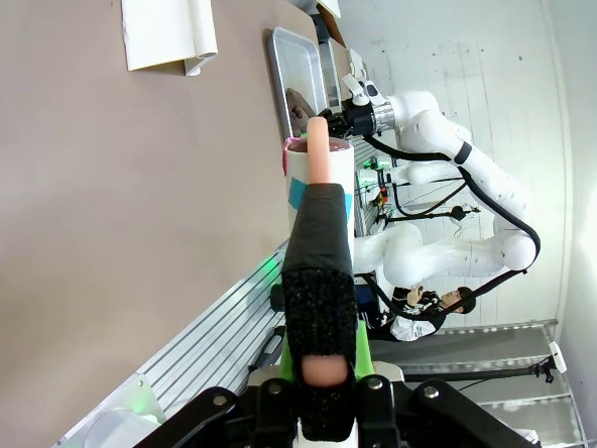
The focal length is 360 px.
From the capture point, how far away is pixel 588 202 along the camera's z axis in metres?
2.653

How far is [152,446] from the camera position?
0.241 feet

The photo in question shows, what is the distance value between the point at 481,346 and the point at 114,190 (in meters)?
4.139

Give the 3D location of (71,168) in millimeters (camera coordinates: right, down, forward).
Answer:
(-226, -58, 313)

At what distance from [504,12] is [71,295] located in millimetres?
4113

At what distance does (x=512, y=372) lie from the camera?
0.593m

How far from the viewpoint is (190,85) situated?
49.8 centimetres

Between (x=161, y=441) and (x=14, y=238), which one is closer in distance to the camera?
(x=161, y=441)

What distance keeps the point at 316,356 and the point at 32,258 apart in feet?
0.974

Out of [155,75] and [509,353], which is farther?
[509,353]

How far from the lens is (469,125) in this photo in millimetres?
3324

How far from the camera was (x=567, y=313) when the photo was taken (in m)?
3.100

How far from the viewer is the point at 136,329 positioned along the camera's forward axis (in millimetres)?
378

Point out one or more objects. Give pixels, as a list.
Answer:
- white container (342, 173)

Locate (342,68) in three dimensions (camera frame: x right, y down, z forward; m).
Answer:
(0.263, -0.950, 2.075)

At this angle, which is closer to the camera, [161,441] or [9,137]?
[161,441]

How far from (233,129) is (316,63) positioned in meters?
0.525

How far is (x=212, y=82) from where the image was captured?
0.553 m
